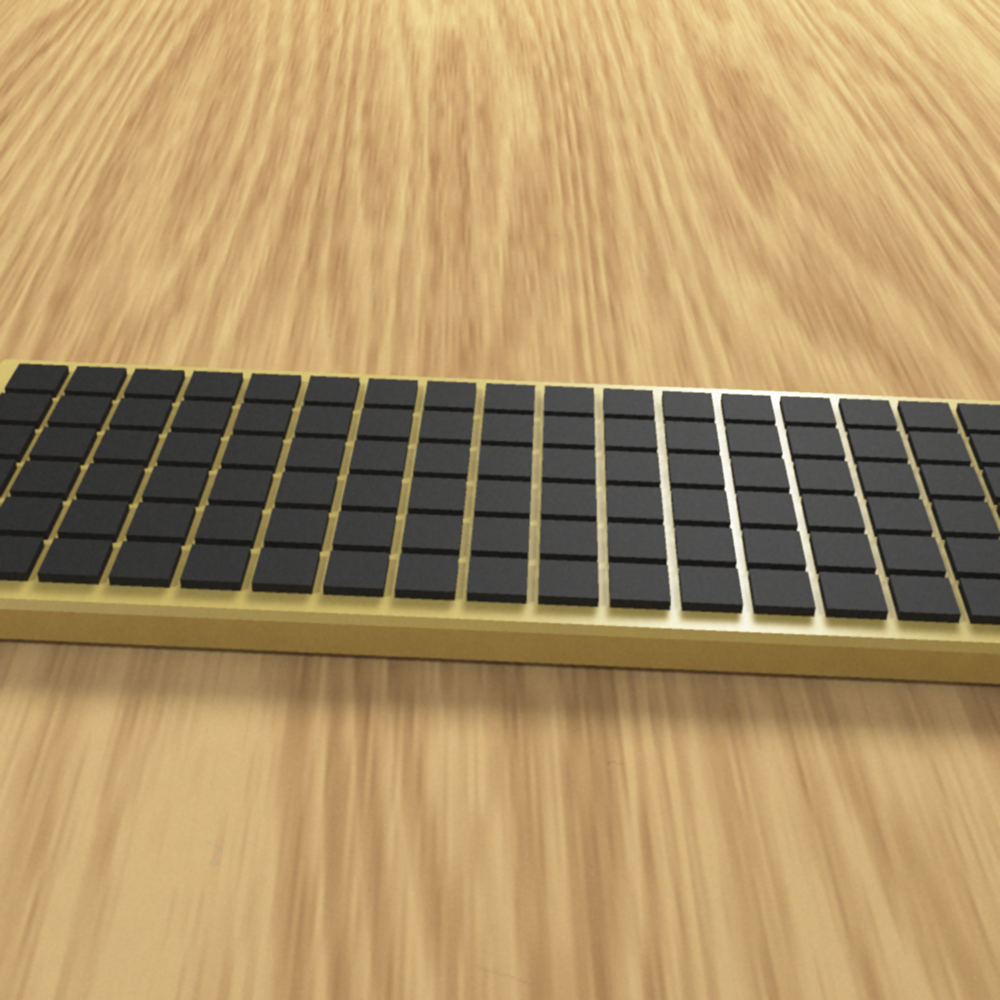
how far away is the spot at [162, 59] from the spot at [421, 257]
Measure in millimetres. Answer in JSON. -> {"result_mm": 273}
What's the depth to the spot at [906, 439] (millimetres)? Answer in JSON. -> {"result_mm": 481}
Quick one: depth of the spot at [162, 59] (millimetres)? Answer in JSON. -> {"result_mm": 803}
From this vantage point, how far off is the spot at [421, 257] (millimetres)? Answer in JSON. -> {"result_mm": 613}
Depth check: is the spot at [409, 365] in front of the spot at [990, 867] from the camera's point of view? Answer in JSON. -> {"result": false}
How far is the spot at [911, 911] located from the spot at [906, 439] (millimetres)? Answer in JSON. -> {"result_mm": 181}
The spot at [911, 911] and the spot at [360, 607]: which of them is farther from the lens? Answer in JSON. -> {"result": "spot at [360, 607]"}
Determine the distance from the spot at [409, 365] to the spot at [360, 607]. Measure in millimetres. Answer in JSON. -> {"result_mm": 156}
